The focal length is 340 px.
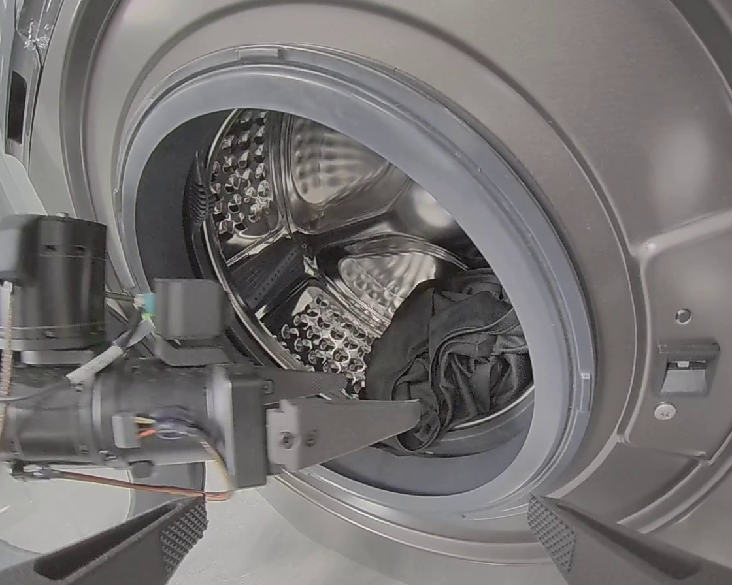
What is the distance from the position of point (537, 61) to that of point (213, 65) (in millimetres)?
115

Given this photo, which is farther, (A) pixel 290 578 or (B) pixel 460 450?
(A) pixel 290 578

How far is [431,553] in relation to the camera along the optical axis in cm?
27.4

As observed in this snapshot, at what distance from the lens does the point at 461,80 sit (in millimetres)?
86

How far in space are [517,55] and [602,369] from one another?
0.340 feet

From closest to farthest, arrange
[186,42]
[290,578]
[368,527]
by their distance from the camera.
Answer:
[186,42]
[368,527]
[290,578]

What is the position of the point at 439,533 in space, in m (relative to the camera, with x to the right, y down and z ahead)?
(0.065, 0.206, 0.246)

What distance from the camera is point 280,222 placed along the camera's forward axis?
54.2 centimetres

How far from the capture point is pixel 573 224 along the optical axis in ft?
0.296

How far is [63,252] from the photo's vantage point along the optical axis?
0.382ft

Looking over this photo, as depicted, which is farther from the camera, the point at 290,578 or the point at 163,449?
the point at 290,578

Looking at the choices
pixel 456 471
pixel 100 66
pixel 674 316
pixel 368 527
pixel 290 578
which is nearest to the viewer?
pixel 674 316

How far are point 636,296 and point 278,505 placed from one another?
55.0 cm

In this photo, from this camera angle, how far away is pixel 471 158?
0.093m

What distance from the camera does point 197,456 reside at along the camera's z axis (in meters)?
0.135

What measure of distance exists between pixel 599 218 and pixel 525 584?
0.327m

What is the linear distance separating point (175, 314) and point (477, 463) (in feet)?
0.757

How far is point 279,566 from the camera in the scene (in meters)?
0.513

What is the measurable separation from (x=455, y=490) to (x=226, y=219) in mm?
430

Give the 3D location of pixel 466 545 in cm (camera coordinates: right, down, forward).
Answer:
(8.6, 21.0, 23.2)

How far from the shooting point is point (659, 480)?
111 millimetres

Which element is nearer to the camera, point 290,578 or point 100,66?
point 100,66

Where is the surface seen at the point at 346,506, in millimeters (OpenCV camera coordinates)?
(-20, 222, 311)
